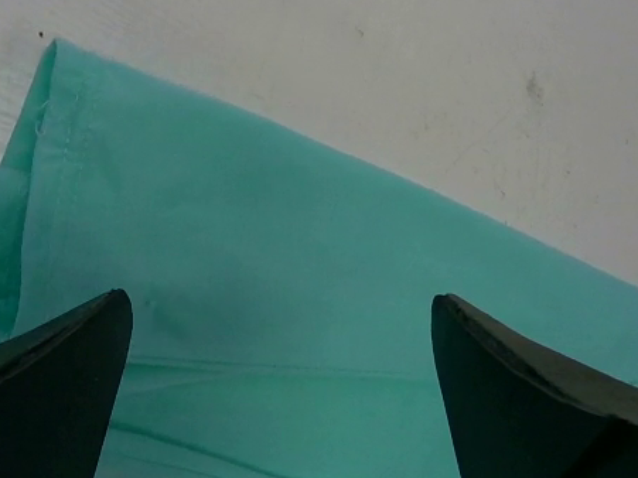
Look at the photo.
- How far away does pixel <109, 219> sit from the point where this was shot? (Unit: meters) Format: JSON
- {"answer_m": 0.197}
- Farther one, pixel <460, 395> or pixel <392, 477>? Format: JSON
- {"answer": "pixel <392, 477>"}
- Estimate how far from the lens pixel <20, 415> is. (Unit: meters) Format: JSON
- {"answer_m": 0.090}
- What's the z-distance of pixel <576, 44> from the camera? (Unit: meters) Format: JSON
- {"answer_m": 0.349}
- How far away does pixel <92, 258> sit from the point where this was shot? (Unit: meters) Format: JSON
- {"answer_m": 0.193}
